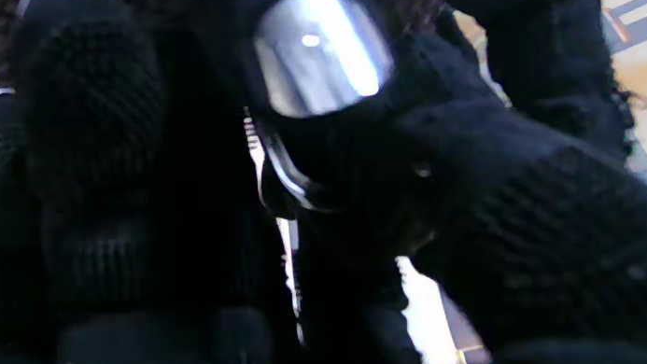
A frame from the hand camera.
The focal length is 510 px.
The distance between the camera and point column 138, row 333 comes out to 0.08 meters.
The scene depth at point column 636, row 49 is 0.43 meters.
Between point column 621, row 307 and point column 386, row 303, the object deeper in the scene is point column 386, row 303.
